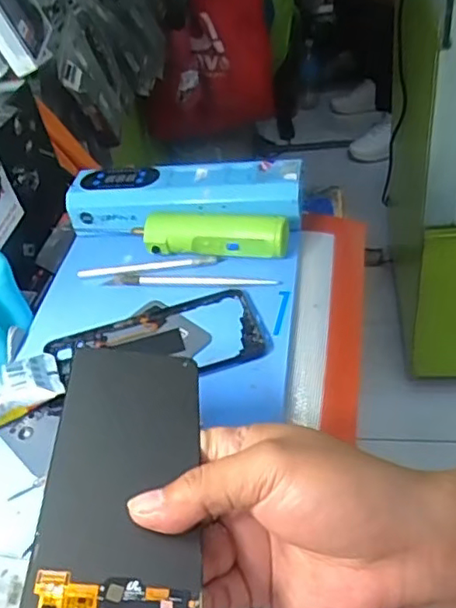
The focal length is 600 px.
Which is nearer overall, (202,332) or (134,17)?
(202,332)

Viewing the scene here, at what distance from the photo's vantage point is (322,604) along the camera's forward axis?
255 millimetres

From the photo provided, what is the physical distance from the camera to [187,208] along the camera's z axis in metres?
0.521

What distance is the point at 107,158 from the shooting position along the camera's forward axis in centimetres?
88.3

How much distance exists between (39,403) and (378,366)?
3.415ft

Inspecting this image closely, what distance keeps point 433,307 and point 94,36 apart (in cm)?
80.1

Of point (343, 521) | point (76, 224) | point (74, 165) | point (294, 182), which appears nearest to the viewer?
point (343, 521)

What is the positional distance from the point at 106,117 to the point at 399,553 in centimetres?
73.3

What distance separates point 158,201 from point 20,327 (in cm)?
16.1

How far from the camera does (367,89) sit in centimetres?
237.5

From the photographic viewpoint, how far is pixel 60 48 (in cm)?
76.4

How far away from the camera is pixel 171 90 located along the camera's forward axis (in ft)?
4.480

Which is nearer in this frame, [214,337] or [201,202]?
[214,337]

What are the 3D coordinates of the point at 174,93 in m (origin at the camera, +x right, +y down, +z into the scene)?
(-0.124, -0.486, 1.385)

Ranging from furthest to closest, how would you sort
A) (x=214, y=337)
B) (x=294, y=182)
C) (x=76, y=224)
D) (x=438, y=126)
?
1. (x=438, y=126)
2. (x=76, y=224)
3. (x=294, y=182)
4. (x=214, y=337)

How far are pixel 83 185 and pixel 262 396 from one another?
26.8cm

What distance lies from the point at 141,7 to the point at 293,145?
122.6 cm

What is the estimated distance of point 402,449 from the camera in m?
1.262

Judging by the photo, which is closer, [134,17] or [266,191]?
[266,191]

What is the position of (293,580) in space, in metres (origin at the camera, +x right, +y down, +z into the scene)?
(0.029, 0.123, 0.267)

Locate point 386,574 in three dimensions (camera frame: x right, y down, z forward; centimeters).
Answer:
(6.5, 11.1, 24.8)

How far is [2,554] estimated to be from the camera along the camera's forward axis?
34.2cm

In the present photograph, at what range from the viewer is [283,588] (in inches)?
10.67
